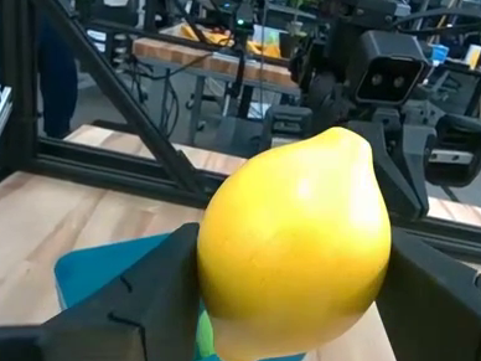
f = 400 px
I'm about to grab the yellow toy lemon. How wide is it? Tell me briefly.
1.7 in or so.

